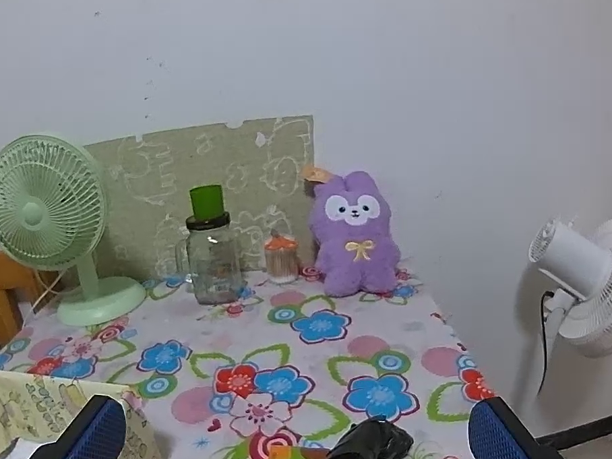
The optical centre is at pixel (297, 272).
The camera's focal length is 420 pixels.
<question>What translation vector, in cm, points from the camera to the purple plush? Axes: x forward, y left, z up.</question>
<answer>(67.1, -8.9, 10.6)</answer>
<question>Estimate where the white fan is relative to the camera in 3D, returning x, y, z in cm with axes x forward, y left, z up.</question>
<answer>(60.7, -57.4, 0.8)</answer>
